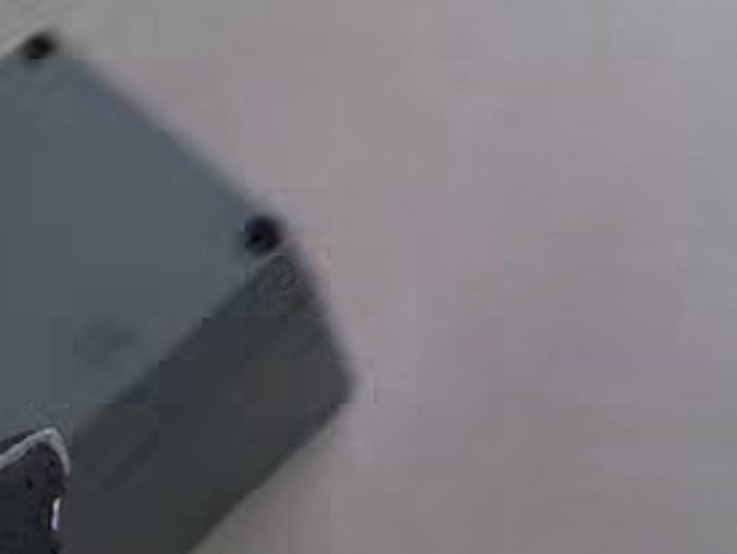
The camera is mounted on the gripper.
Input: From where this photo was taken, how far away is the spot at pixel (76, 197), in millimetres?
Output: Approximately 170 mm.
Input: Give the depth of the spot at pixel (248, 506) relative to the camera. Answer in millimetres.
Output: Approximately 201 mm.
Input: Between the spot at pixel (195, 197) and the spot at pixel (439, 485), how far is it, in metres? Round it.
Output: Approximately 0.07 m.
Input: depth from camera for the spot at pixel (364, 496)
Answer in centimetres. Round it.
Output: Approximately 20 cm.
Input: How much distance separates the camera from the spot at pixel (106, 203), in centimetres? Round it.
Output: Approximately 17 cm.
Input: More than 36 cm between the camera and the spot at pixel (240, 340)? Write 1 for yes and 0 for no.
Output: 0
